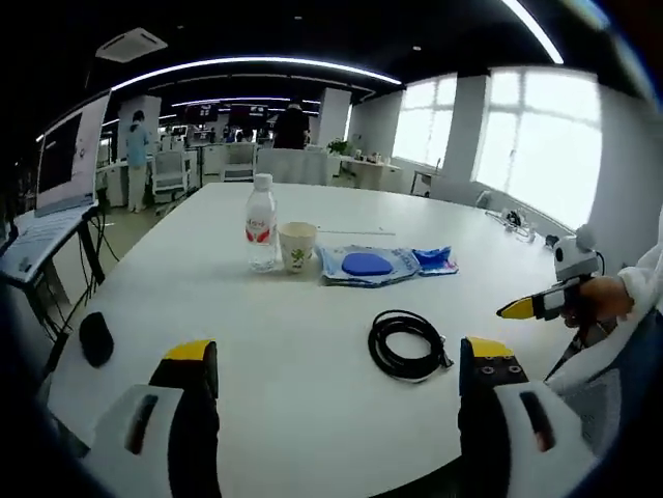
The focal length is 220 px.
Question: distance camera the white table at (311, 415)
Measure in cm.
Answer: Depth: 17.6 centimeters.

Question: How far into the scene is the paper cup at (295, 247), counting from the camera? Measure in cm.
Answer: It's about 37.2 centimeters away.

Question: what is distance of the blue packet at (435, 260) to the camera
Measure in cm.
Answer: That's 50.3 centimeters.

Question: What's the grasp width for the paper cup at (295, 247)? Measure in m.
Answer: roughly 0.059 meters

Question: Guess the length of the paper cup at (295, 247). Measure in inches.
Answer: Roughly 3.8 inches at its longest.

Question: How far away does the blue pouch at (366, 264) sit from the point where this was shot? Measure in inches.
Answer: 17.6 inches.

